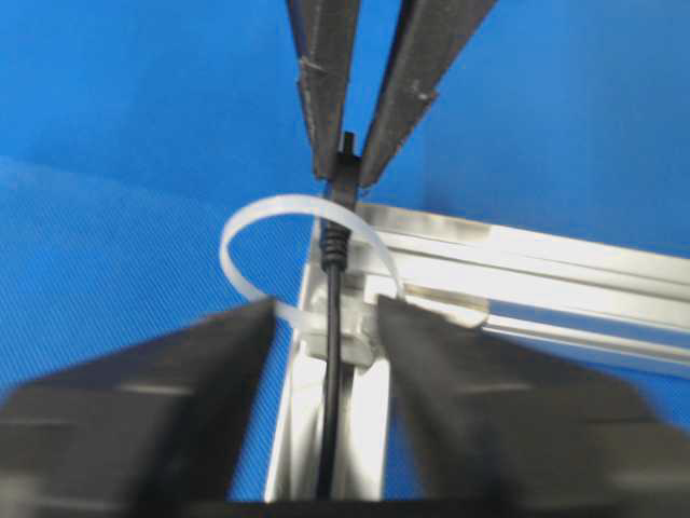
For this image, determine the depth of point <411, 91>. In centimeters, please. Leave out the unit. 14.6
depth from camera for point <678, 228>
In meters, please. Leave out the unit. 0.271
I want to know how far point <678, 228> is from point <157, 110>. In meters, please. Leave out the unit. 0.208
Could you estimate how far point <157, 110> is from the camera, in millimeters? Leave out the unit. 274
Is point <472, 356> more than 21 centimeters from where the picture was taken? nope
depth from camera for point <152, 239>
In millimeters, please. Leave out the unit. 239
